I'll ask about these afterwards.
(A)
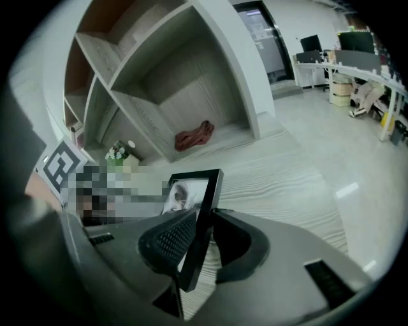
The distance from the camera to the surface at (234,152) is 7.8 inches.
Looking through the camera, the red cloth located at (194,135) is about 11.7 inches away.
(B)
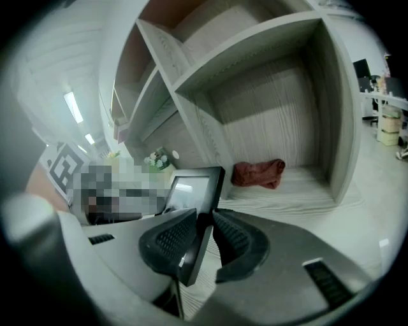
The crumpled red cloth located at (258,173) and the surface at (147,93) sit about 14.3 inches from each other.
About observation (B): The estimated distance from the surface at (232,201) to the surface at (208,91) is 11.8 inches.
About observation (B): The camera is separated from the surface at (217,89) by 8.7 inches.
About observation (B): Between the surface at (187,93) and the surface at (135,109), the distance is 8.1 inches.
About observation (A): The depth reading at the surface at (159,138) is 10.9 inches.
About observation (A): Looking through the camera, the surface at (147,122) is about 9.6 inches away.
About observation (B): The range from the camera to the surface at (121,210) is 3.8 inches.
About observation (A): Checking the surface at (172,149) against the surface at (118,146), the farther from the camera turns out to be the surface at (118,146).
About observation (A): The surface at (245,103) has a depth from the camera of 6.3 inches.
